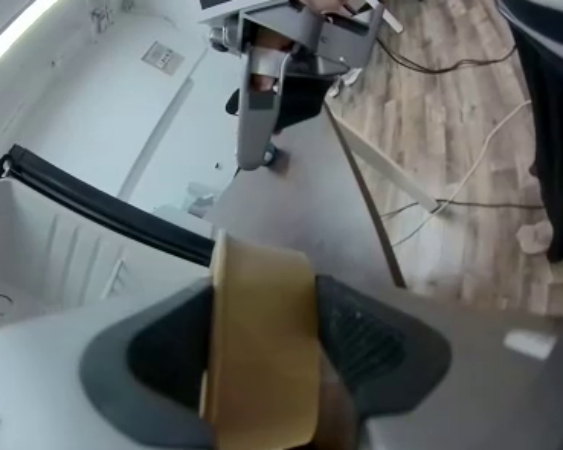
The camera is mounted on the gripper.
> The point at (225, 148) — depth? Report lengths in metres.
3.42
> The tape roll near (260, 347) — depth? Report lengths in metres.
0.09
> The point at (385, 72) — depth? Report lengths in metres.
1.45
> The point at (118, 83) — depth? Report lengths in metres.
2.40
> The point at (196, 61) — depth? Report lengths in metres.
2.97
